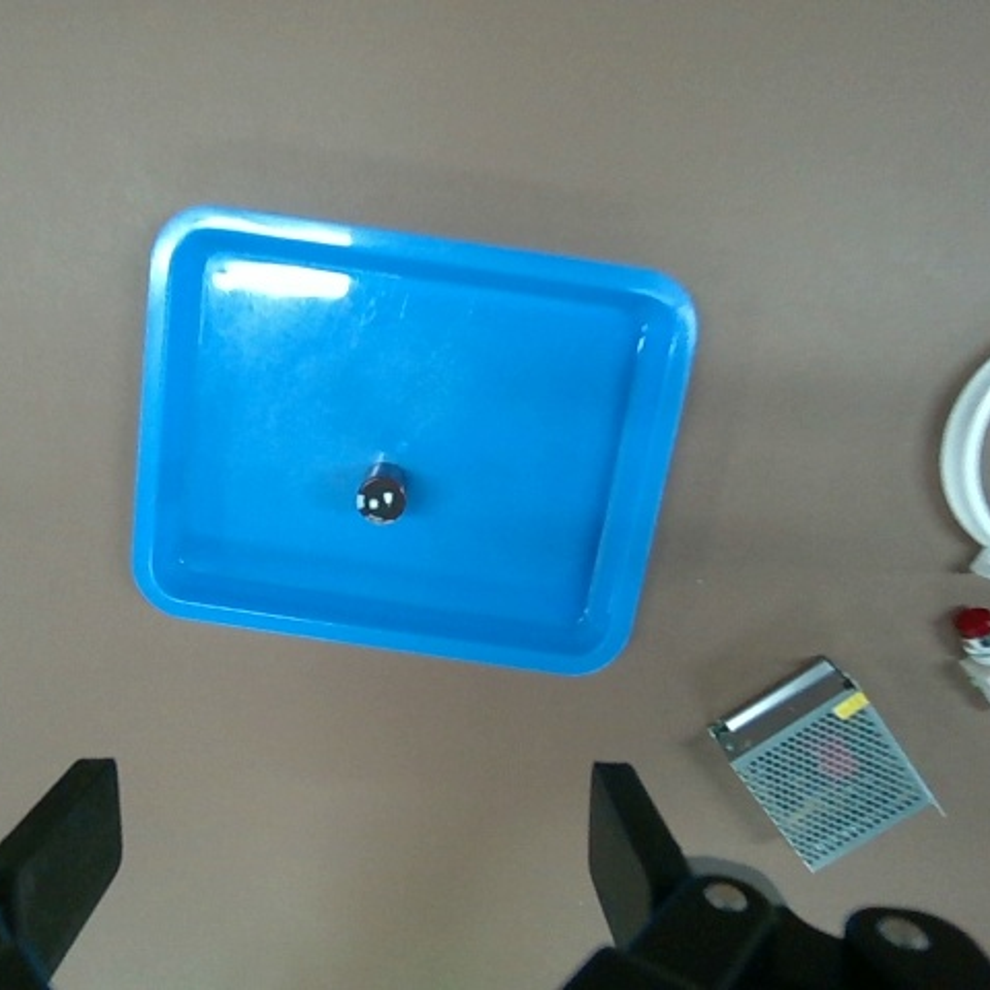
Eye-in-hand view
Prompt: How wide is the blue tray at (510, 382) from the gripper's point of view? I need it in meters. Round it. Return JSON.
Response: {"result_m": 0.33}

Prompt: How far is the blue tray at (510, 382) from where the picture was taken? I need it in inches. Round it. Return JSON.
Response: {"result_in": 21}

